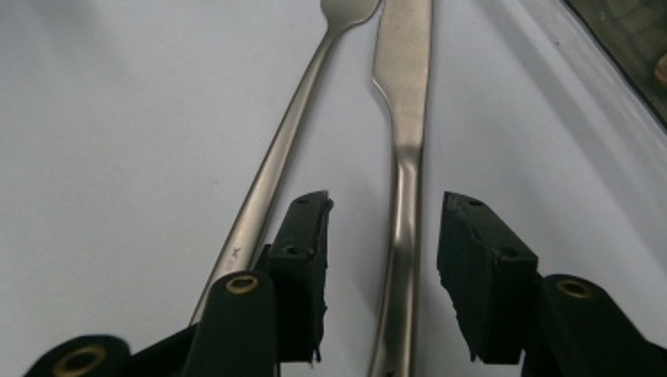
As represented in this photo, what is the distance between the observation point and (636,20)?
0.404 ft

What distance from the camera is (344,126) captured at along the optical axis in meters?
0.14

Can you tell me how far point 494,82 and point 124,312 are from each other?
6.13 inches

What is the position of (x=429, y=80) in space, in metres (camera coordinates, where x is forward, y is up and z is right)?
(0.144, 0.041, 0.036)

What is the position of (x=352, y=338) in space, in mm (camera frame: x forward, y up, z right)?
(126, -49, 7)

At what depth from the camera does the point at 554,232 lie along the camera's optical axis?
12.8 centimetres

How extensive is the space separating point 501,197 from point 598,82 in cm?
5.9

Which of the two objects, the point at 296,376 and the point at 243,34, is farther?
the point at 243,34

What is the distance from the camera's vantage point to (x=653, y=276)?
12.3 centimetres

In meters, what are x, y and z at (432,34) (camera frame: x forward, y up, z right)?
(0.149, 0.060, 0.039)

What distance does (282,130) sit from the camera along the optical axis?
0.14m

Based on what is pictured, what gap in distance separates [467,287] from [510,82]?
96mm

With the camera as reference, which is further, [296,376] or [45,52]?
[45,52]

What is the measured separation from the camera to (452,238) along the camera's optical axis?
87 mm

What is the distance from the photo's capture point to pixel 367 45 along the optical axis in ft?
0.49

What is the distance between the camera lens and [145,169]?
0.14 meters

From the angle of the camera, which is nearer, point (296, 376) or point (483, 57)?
point (296, 376)

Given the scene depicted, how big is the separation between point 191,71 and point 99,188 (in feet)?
0.18

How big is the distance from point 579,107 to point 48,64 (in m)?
0.21

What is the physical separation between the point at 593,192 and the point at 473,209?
7.3cm

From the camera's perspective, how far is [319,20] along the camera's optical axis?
15.3 cm
